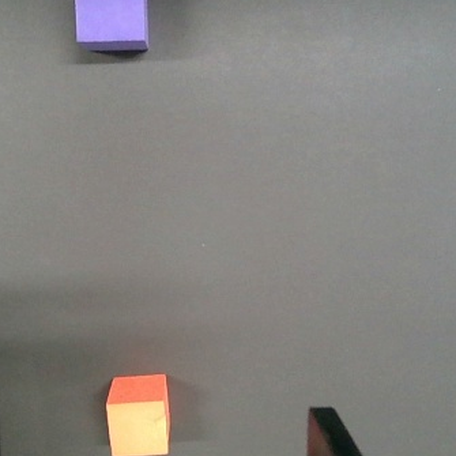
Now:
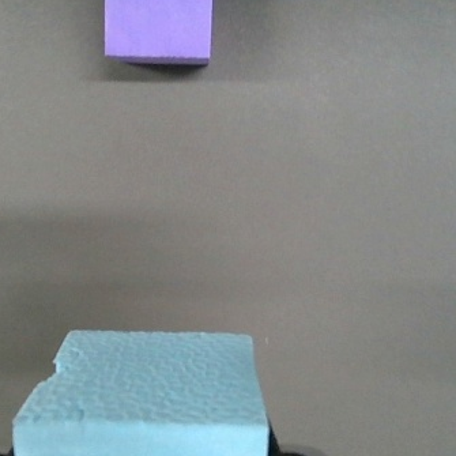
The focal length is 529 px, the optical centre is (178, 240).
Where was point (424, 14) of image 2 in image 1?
[289, 9]
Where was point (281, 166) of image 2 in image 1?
[203, 117]
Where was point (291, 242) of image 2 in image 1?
[215, 171]
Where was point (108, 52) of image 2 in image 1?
[78, 40]
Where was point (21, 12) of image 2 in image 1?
[18, 20]
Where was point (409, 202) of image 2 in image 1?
[293, 138]
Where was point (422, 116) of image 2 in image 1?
[296, 77]
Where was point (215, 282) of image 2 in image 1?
[163, 203]
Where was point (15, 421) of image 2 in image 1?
moved
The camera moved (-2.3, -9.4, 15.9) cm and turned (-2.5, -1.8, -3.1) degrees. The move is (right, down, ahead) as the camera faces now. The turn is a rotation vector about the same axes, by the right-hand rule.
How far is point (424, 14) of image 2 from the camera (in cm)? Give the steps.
Same point in image 1: (289, 9)
Lens distortion: small
Without the rotation = (289, 9) rotated by (2.5, 1.8, 3.1) degrees = (322, -14)
Parallax in x = 322 - 424 = -102 px
Pixels from centre = 322 - 178 = 144 px
Depth = (focal length * move right - pixels from centre * move ahead) / parallax = (529 * (-2.3) - 144 * 15.9) / (-102) = (-1216.7 - 2289.6) / (-102) = -3506.3 / (-102) = 34.4 cm
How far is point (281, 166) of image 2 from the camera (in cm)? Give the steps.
Same point in image 1: (203, 117)
Lens distortion: small
Without the rotation = (203, 117) rotated by (2.5, 1.8, 3.1) degrees = (227, 94)
Parallax in y = 94 - 166 = -72 px
Pixels from centre = 94 - 240 = -146 px
Depth = (focal length * move down - pixels from centre * move ahead) / parallax = (529 * (-9.4) - (-146) * 15.9) / (-72) = (-4972.6 - (-2321.4)) / (-72) = -2651.2 / (-72) = 36.8 cm
